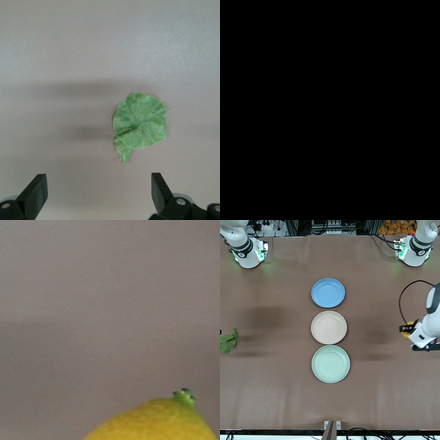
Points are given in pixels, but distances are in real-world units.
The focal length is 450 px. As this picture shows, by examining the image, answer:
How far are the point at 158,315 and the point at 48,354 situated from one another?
3.26 inches

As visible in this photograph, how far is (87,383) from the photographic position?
0.323 meters

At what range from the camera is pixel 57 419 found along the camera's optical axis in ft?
1.104

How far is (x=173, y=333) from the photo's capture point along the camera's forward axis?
302mm

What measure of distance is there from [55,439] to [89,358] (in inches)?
2.93

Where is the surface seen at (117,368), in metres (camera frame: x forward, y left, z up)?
(0.316, -0.006, -0.028)

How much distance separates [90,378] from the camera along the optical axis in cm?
32.2

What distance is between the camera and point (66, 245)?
29.4cm

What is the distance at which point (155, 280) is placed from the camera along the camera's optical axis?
0.293 meters

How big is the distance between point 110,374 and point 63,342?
4.0cm

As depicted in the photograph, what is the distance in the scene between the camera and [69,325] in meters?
0.311

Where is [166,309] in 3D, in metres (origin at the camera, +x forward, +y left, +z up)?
(0.298, -0.038, 0.013)

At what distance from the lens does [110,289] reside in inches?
11.77

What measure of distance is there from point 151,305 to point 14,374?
112 mm

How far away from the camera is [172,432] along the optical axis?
0.455 ft

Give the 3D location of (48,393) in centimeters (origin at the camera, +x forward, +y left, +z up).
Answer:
(33.0, 4.4, -4.7)
